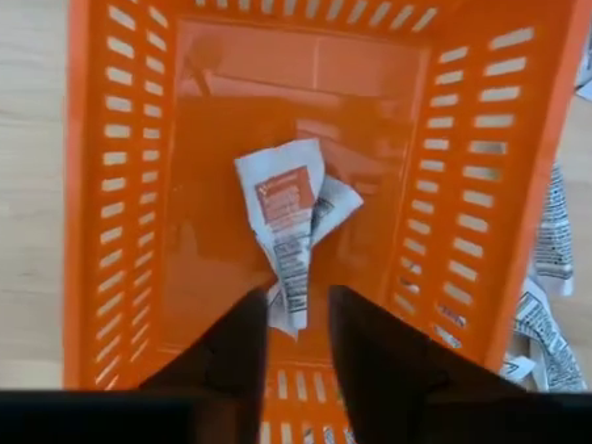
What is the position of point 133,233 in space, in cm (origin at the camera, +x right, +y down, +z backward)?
(-5.0, 0.3, -12.6)

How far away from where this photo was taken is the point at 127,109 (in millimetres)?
112

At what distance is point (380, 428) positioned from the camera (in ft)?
0.241

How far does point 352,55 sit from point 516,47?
1.92 inches

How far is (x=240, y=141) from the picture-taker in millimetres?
145

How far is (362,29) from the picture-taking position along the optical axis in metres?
0.140

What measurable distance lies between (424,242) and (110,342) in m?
0.102

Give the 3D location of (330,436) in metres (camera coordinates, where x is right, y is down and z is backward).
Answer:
(0.011, 0.069, -0.136)

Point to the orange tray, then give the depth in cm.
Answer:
(117,188), 11.1 cm

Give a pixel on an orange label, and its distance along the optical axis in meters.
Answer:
[285,227], 0.138 meters

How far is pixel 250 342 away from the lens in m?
0.073

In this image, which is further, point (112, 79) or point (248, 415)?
point (112, 79)

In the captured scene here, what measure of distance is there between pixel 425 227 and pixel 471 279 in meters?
0.027

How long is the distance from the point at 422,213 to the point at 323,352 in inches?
2.53

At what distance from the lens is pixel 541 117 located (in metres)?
0.104

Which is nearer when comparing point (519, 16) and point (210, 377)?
point (210, 377)

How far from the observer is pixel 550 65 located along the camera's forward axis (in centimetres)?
10.2

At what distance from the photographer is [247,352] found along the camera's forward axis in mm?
68

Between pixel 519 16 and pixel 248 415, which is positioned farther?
pixel 519 16
